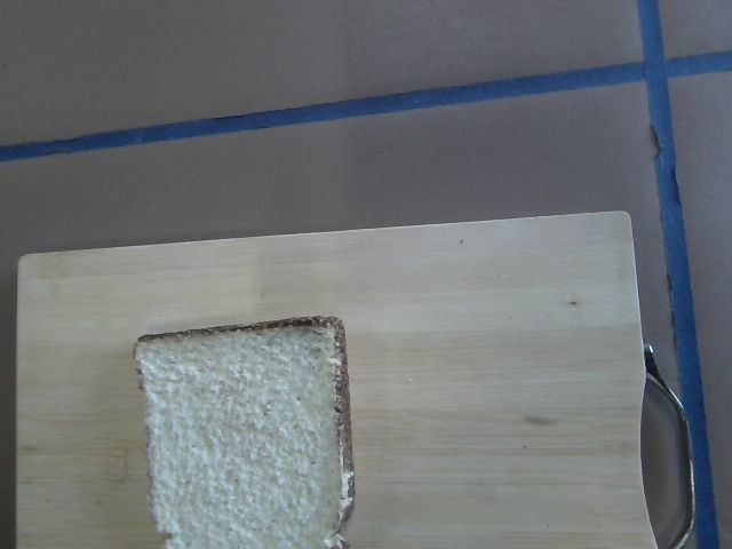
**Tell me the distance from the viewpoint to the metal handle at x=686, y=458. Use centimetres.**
25.6cm, roughly.

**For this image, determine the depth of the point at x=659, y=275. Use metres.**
Somewhere near 0.266m.

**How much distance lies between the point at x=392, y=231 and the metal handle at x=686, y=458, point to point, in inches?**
Straight line: 7.2in.

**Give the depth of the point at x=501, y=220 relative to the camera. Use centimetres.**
Roughly 28.1cm from the viewpoint.

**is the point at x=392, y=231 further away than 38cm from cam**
no

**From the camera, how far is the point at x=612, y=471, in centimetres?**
Roughly 25.3cm.

